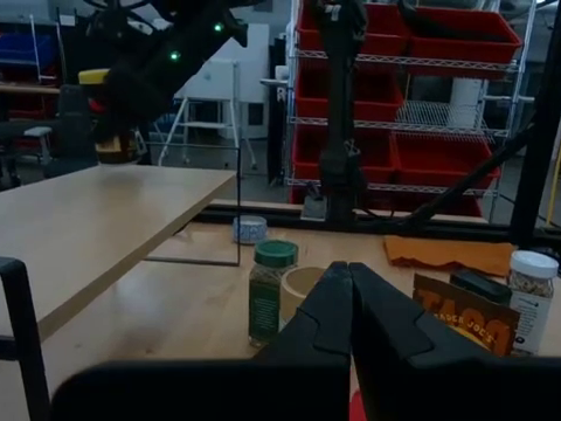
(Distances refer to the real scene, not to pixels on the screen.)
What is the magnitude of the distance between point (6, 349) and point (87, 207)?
0.21m

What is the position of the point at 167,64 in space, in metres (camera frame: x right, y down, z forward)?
(-0.123, -0.160, 0.429)

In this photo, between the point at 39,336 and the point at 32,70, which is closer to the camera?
the point at 39,336

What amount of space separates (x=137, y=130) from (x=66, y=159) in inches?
110.14

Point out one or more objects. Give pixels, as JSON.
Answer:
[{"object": "yellow cap", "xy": [92, 77]}]

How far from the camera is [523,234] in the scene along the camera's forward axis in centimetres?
72.4

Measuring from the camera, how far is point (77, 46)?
3.67m

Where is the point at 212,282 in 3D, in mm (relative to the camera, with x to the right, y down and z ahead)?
(-96, 103, 551)

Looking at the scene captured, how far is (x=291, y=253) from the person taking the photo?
382mm

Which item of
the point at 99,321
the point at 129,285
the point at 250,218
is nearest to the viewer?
the point at 99,321

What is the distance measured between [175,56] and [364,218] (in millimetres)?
517

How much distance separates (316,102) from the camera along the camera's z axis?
1.98 meters

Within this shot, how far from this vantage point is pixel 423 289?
29.6cm

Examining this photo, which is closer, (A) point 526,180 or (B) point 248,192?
(A) point 526,180

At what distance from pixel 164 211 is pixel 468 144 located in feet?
7.14

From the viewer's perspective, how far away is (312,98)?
2009mm

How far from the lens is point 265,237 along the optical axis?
71.7 cm

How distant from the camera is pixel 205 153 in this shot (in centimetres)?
419.7
